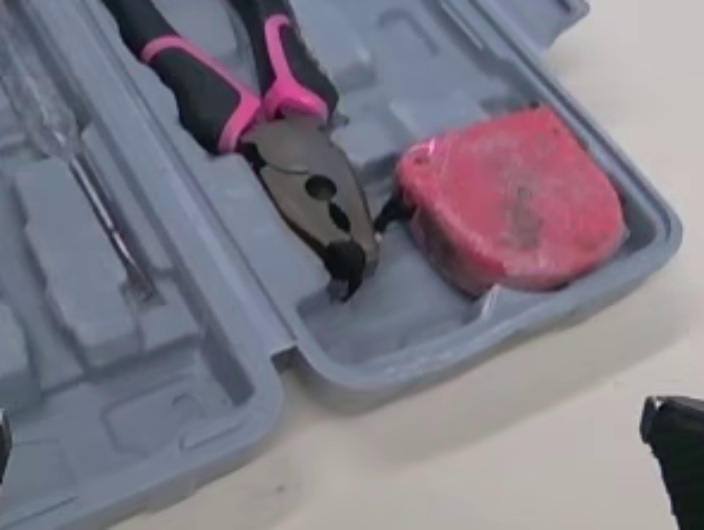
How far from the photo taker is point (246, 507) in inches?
9.07

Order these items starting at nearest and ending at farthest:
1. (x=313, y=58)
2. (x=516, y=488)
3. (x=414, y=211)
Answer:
(x=516, y=488) → (x=414, y=211) → (x=313, y=58)

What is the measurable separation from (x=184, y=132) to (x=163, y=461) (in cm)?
10.7

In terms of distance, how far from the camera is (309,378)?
0.815 feet

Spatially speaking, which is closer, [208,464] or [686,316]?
[208,464]

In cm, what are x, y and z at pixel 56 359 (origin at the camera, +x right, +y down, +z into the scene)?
(-7.5, 2.4, 23.0)

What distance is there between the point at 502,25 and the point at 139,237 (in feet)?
0.465

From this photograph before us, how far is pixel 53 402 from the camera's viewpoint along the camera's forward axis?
0.224 m

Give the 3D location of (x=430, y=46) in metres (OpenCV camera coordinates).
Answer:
(0.025, -0.071, 0.321)

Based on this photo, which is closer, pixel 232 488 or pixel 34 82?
pixel 232 488

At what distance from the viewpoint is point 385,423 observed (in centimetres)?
25.2

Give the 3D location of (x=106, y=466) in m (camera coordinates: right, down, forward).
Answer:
(-0.059, 0.048, 0.217)

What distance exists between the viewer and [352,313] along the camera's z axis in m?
0.254

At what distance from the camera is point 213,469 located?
0.217m

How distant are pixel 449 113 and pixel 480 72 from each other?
2.3 cm

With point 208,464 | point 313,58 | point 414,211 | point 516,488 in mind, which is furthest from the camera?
point 313,58

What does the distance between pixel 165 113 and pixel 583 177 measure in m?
0.122

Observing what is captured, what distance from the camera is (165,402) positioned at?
0.229m

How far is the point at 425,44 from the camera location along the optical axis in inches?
12.66

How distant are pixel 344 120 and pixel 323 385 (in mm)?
90

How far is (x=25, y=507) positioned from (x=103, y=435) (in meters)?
0.029

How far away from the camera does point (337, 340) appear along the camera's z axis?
0.813 ft

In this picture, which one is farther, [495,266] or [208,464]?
[495,266]
